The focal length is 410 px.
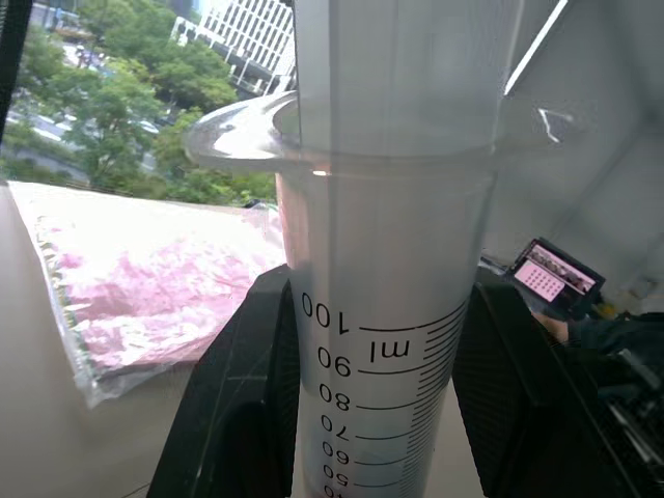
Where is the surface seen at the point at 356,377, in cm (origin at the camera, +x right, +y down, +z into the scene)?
(0.4, 2.1, 7.0)

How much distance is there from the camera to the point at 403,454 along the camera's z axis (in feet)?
0.270

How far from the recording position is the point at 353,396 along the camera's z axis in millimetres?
73

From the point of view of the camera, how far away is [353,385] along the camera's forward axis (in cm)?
7.1

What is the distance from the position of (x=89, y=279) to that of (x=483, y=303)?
383mm

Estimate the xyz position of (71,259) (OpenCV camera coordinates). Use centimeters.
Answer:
(-24.1, 0.7, 37.6)

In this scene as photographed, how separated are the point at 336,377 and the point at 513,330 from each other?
30 mm

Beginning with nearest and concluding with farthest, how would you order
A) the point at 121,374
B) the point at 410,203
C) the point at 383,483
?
the point at 410,203 → the point at 383,483 → the point at 121,374

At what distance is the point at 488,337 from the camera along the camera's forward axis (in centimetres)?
6.7

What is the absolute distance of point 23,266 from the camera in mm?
348

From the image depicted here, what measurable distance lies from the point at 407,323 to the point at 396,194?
0.068 ft

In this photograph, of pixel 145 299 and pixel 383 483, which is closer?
pixel 383 483

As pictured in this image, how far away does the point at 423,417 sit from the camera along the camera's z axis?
0.079 metres

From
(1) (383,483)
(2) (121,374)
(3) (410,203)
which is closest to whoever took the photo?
(3) (410,203)

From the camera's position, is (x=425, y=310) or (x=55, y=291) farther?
(x=55, y=291)

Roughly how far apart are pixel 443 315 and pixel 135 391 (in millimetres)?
303

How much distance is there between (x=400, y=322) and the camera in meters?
0.064

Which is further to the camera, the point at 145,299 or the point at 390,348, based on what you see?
the point at 145,299

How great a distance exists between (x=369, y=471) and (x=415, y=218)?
0.183ft

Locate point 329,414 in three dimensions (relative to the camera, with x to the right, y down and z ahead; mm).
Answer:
(0, 31, 78)

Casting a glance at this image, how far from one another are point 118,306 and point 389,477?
0.335 meters

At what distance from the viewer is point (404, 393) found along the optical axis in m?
0.072

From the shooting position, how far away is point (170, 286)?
0.416m
